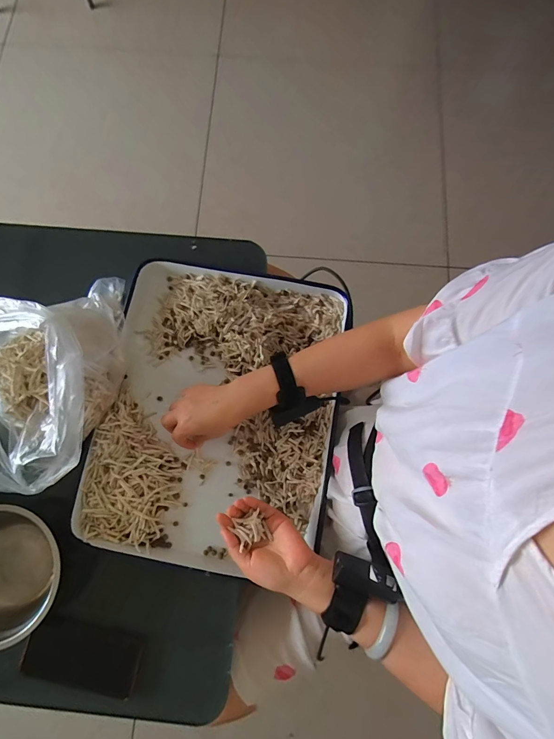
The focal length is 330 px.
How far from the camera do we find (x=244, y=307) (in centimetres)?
54.3

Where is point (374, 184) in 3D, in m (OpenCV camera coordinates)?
(0.246, -0.476, 0.935)

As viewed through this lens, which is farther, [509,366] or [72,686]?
[72,686]

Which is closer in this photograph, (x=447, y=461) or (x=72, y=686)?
(x=447, y=461)

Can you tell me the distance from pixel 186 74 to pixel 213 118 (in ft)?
0.637

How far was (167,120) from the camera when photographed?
99.3 cm

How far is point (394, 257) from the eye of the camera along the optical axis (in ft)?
3.417

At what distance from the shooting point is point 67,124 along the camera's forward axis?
111.9 cm

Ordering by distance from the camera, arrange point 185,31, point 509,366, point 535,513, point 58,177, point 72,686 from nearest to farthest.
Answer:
point 535,513
point 509,366
point 72,686
point 58,177
point 185,31

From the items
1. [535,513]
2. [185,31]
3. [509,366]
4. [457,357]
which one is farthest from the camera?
[185,31]

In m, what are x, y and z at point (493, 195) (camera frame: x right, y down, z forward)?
(0.537, -0.429, 0.922)

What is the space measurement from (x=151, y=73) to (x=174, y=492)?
1.391 m

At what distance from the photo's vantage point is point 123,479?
0.454m

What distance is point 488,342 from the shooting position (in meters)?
0.280

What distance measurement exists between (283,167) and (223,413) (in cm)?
99.5

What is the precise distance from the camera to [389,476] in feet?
1.180

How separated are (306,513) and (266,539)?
8.9 centimetres

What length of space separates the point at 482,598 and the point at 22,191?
55.89 inches

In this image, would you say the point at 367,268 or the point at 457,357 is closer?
the point at 457,357

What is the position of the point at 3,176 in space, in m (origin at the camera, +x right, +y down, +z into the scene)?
(-0.847, -0.588, 1.023)

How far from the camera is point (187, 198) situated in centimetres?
102.8

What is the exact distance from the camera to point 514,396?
242 mm

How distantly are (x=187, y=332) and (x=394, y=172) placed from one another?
0.635m
